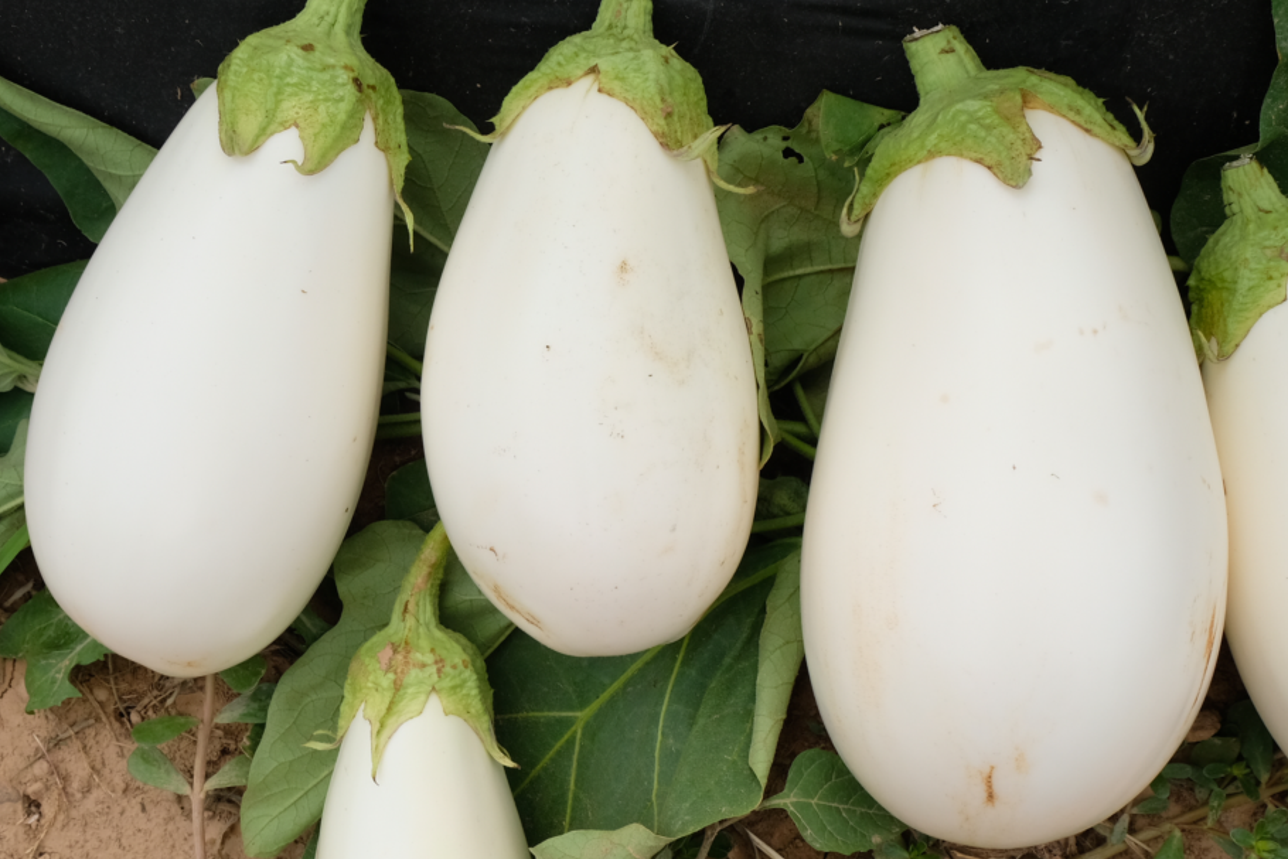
From the green calyx at 980,119, how far is pixel 1264,507 in cm?
Approximately 10.1cm.
From the plant stem at 200,798, how far is the large white eggplant at 1014,474 in cm?
Approximately 23.8cm.
From pixel 169,428, how far is pixel 398,732 in cm?
Approximately 8.5cm.
So which is further, the plant stem at 200,798 or the green calyx at 980,119?
That would be the plant stem.
Depth to the large white eggplant at 1014,474, please. Give it in cm.
I'd say 33.3cm.
How far does pixel 1264,507 lie from the point of view of this shot in cm?
It's about 35.9cm away.
Is pixel 534,171 in excess of 80cm from the lens? Reply YES or NO.
NO
